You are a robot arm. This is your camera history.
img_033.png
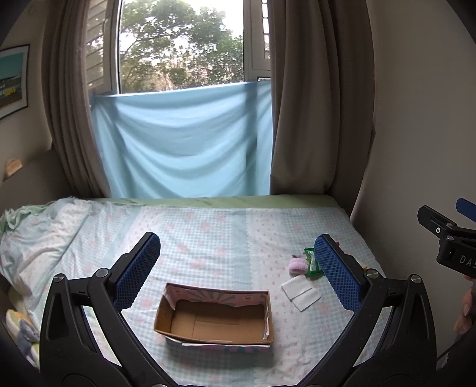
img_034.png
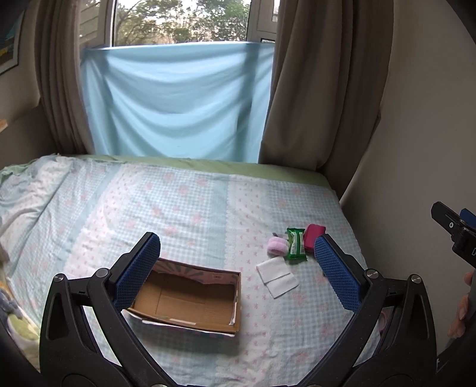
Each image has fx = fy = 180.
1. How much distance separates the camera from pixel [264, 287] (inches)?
19.4 inches
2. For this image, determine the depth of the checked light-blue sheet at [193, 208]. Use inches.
27.5 inches
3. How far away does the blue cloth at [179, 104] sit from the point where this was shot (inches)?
37.5 inches
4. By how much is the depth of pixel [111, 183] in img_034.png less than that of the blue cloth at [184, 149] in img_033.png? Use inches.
14.5 inches
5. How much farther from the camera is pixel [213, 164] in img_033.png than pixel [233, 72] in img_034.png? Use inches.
12.5 inches
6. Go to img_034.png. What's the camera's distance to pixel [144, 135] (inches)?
42.2 inches
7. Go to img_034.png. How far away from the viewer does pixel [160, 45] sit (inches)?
28.3 inches
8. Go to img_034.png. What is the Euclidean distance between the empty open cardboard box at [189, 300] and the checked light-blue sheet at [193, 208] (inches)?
14.1 inches
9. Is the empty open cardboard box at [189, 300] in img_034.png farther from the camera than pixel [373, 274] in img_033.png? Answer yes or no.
yes
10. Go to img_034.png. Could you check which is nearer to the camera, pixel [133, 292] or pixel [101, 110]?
pixel [133, 292]
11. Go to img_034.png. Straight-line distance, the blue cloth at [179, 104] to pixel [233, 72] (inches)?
14.3 inches
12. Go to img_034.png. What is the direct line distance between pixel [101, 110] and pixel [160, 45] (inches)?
24.0 inches
